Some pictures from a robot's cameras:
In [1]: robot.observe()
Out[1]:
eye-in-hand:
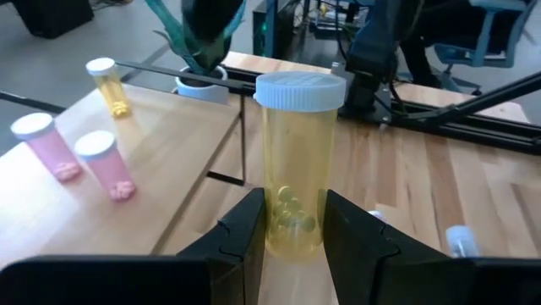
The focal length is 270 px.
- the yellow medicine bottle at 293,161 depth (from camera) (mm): 87
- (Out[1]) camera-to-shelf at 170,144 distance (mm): 292
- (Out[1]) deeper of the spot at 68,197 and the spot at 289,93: spot at 68,197
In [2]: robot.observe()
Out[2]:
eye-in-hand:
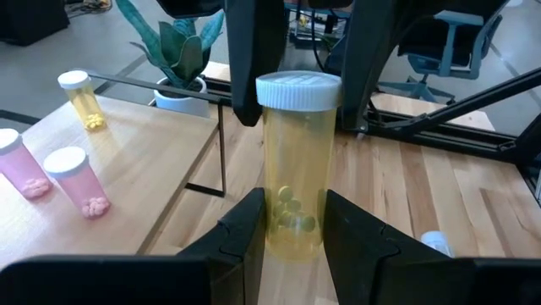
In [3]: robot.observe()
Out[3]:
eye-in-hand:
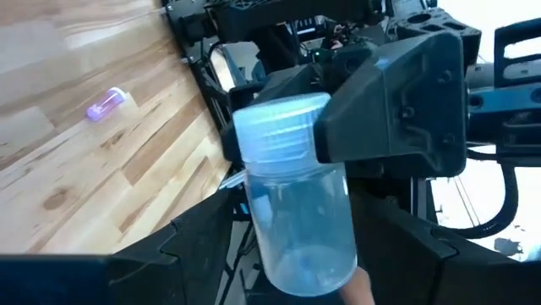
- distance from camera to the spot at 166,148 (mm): 554
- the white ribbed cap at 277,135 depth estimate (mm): 88
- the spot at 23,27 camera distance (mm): 340
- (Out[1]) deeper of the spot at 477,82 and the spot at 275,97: spot at 477,82
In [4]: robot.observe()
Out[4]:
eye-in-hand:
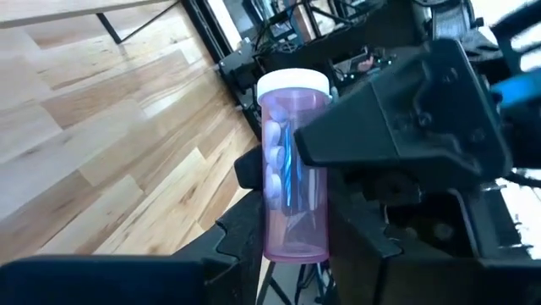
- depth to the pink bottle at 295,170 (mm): 96
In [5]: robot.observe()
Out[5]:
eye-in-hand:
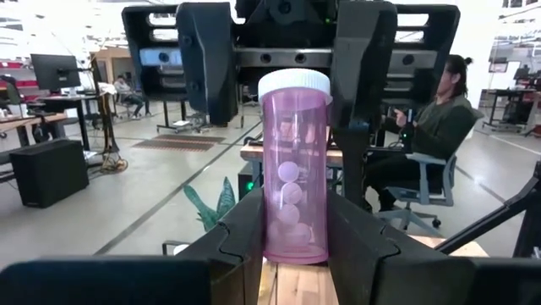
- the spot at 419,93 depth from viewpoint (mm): 165
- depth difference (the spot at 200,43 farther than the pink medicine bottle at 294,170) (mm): 39
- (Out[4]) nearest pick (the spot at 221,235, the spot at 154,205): spot at 221,235
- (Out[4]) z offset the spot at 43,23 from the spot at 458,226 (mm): 207
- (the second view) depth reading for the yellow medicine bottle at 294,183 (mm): 90
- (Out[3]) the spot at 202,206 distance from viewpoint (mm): 86
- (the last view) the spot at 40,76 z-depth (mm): 3310
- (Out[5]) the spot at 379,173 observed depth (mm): 2060
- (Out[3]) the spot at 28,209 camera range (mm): 328
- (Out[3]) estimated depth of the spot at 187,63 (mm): 641
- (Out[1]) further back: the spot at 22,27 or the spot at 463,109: spot at 22,27
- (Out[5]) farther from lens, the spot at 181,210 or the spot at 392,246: spot at 181,210
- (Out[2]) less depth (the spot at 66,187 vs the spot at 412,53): spot at 66,187
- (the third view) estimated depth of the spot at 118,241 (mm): 434
